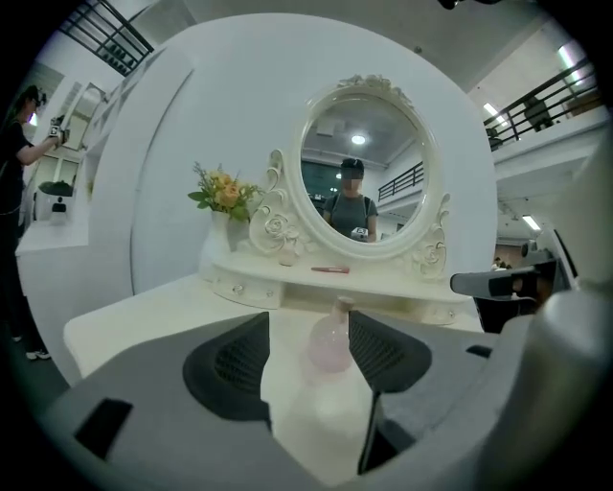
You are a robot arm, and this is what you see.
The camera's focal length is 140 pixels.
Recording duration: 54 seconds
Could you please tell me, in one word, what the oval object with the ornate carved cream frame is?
Mirror

The small container at pixel column 329, row 344 closer than pixel column 215, row 288?
yes

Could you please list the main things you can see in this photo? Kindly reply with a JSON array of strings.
["vanity table", "oval mirror", "flowers in a white vase", "pink bottle", "gripper", "person in a dark top", "drawers", "railing", "ceiling lights"]

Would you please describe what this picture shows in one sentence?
A gripper is held over a cream vanity table with a small pinkish bottle between its jaws, facing an ornate mirror that reflects a person in a cap, with a vase of flowers to the left.

Which one is more distant from the lens: pixel column 280, row 165 or pixel column 325, row 325?
pixel column 280, row 165

Camera distance of pixel column 421, row 142, in metres?
0.386

what is distance of pixel column 300, row 290 to the camera
I need it in metres.
0.404

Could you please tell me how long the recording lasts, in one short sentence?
The recording lasts 54 seconds.

